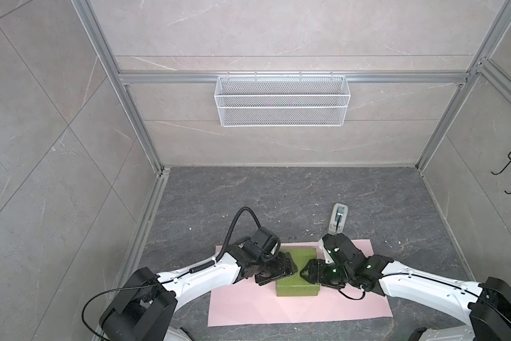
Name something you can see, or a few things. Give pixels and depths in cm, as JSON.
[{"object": "white wire mesh basket", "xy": [248, 104], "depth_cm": 95.5}]
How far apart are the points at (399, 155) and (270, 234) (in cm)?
82.8
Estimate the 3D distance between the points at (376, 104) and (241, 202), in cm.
64.3
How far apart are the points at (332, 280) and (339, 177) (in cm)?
56.0
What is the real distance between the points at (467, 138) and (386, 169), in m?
0.32
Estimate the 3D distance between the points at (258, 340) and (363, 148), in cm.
85.3
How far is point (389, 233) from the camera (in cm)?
101.7
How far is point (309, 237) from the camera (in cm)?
100.6
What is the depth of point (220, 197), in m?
1.12
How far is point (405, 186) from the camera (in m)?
1.17
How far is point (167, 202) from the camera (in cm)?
111.1
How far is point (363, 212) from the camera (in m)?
1.08
